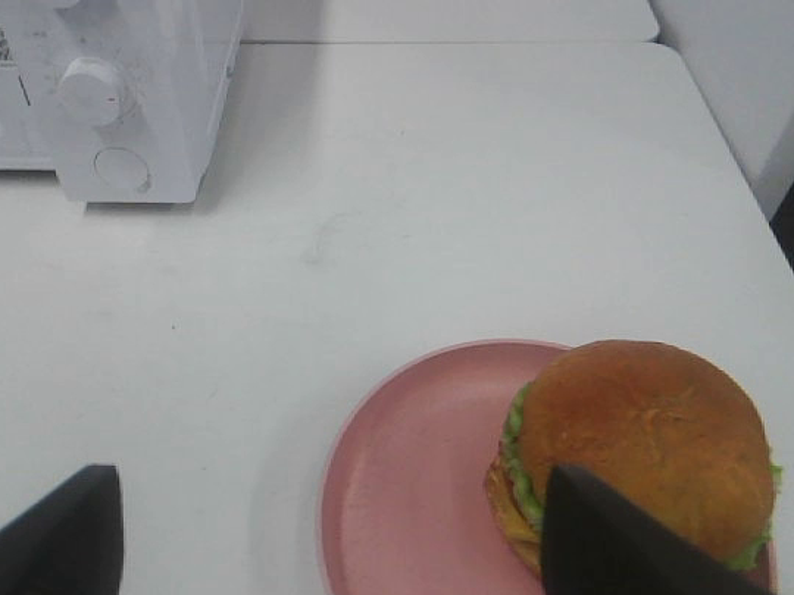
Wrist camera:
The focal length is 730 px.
finger alignment to the pink plate seen at 416,531 = right by 0.045 m, down by 0.155 m
lateral move to align with the burger seen at 643,445 = right by 0.121 m
the pink plate seen at 416,531 distance to camera = 0.367 m
